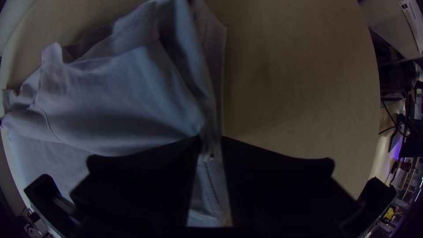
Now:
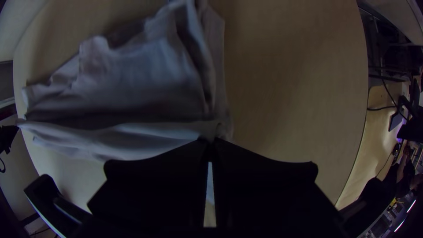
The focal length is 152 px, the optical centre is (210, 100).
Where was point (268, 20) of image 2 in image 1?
[282, 35]
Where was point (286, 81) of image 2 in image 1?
[304, 118]
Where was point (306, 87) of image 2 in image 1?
[325, 124]
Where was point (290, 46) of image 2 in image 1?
[308, 70]
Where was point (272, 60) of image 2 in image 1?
[287, 90]
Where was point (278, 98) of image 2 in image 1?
[293, 141]
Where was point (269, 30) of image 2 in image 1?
[284, 49]
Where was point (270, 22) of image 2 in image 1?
[285, 39]
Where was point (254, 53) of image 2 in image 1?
[264, 81]
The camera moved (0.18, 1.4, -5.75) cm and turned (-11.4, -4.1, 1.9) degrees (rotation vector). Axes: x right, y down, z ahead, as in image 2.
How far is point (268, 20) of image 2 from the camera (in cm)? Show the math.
Match in image 1: (282, 35)
Lens distortion: too large to triangulate
Depth by eye ≈ 16.1 cm
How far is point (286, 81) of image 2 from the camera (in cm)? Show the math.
Match in image 1: (304, 118)
Lens distortion: too large to triangulate
Depth by eye ≈ 17.7 cm
